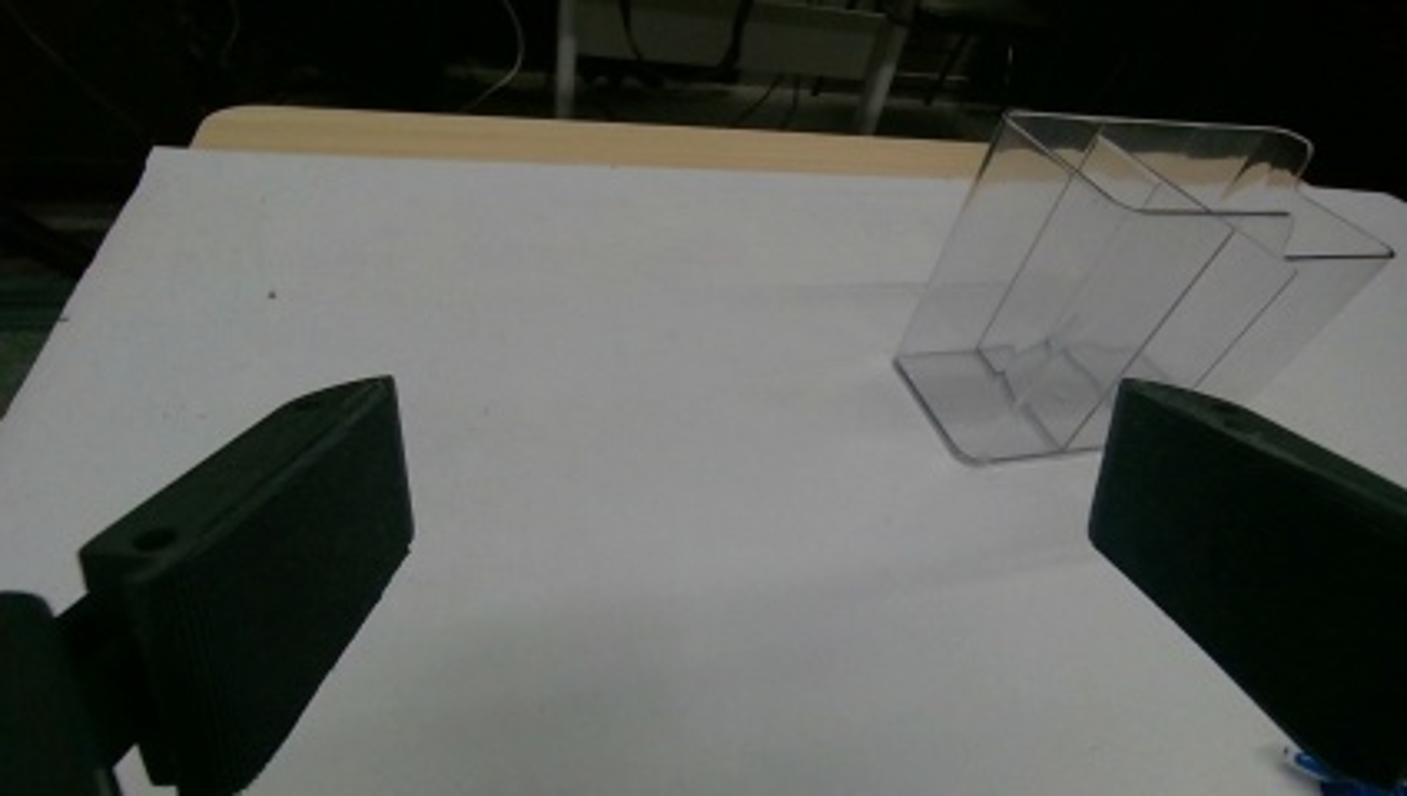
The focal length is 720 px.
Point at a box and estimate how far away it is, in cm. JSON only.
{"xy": [1129, 283], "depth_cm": 23.2}
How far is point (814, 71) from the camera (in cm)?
167.1
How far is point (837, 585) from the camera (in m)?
0.212
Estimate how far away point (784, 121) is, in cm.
201.3
